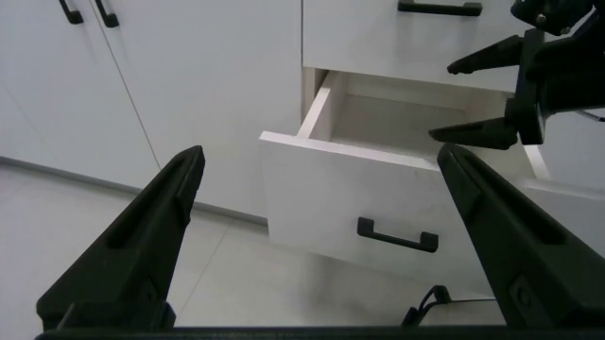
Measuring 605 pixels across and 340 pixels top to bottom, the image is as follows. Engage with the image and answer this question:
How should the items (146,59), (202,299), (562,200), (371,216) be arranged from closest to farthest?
(562,200) → (371,216) → (146,59) → (202,299)

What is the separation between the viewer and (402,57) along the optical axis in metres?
0.456

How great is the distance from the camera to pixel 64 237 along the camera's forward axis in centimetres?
87.4

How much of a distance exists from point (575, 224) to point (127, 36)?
0.712 m

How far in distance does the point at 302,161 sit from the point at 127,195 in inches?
31.95

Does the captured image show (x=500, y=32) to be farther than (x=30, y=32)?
No

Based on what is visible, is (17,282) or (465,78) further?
(17,282)

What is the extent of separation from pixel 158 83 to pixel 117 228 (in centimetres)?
60.3

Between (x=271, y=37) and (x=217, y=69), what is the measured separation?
12.2cm

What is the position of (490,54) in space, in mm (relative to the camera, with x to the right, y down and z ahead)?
(201, -131, 329)

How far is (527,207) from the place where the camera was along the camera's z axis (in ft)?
0.295

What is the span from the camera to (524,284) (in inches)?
3.21

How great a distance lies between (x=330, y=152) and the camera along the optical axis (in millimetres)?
354

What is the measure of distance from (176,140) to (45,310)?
2.225ft

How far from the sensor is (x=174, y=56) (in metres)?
0.556

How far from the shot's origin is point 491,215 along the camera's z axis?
0.098 meters

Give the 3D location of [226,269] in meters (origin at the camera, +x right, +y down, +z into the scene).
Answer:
(-0.193, 0.238, 0.801)

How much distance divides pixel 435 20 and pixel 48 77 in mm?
778

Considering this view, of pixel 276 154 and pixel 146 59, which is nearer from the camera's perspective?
pixel 276 154

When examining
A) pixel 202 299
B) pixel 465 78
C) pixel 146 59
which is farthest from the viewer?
pixel 202 299

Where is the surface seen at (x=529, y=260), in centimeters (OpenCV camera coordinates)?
(5.8, 2.1, 7.9)

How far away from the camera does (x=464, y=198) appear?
112 mm

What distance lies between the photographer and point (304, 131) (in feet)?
1.466
